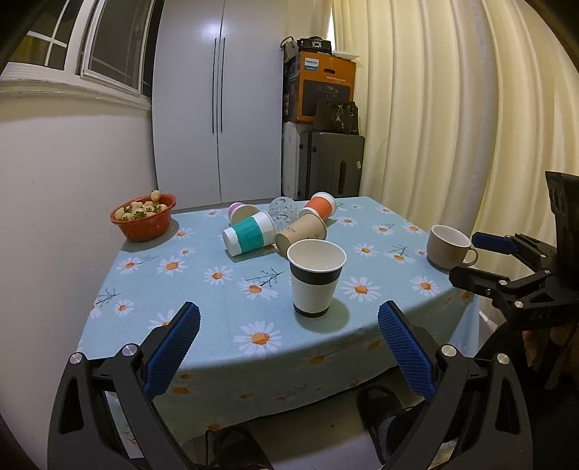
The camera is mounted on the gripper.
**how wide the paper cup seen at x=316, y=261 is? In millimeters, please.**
About 62 mm, judging by the image.

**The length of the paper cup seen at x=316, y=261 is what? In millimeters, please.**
Approximately 107 mm.

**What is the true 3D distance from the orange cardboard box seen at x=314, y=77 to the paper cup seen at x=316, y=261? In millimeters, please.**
The distance is about 1456 mm.

